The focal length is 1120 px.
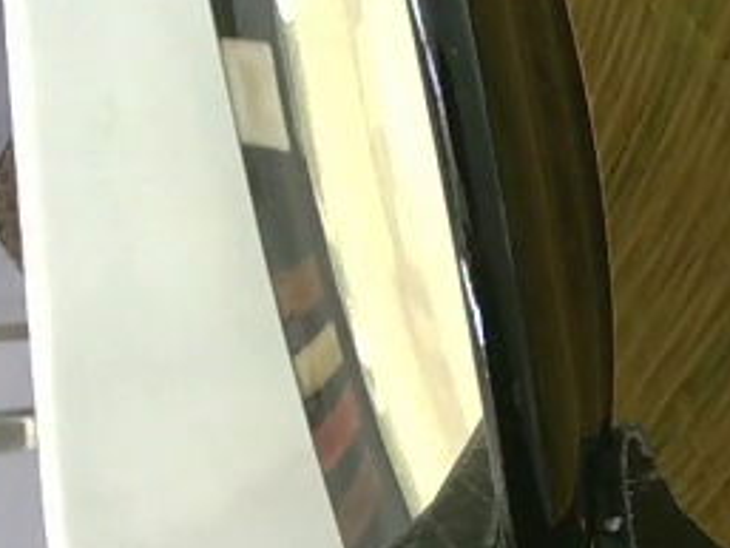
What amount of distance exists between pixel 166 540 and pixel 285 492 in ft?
0.116

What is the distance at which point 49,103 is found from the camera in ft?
1.012

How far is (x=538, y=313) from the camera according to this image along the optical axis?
103 mm

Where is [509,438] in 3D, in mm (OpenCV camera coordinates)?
(13, 15, 98)

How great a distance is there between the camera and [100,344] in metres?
0.317

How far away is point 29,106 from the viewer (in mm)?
308

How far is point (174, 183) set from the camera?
1.049ft

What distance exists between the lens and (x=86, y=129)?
12.27 inches

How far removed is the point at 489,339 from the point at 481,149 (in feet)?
0.054

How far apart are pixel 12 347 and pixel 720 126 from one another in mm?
680

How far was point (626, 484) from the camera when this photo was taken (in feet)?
0.363

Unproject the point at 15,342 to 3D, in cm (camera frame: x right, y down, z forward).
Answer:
(-22.9, 4.6, 79.9)

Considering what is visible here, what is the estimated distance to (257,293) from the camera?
328 mm

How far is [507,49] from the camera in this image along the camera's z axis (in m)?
0.104

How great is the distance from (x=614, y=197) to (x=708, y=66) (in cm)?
4.0

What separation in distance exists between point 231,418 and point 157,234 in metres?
0.056

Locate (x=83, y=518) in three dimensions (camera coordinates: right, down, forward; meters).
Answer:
(-0.074, 0.066, 0.317)
